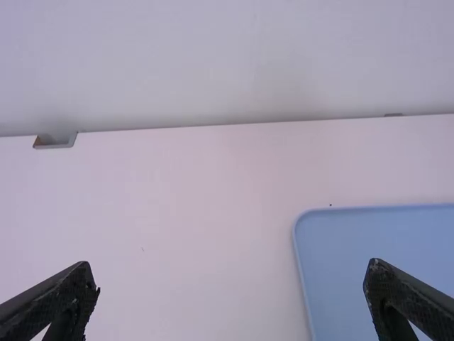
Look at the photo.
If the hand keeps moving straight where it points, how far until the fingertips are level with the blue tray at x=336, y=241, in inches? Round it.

8

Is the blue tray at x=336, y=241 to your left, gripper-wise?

no

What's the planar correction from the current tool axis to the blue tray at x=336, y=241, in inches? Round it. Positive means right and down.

(5, 6)

